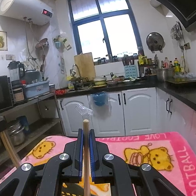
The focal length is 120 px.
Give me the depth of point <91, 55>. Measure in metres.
Approximately 1.91 meters

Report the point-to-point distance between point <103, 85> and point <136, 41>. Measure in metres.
Approximately 0.98 meters

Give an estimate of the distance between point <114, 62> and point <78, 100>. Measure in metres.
Approximately 0.88 meters

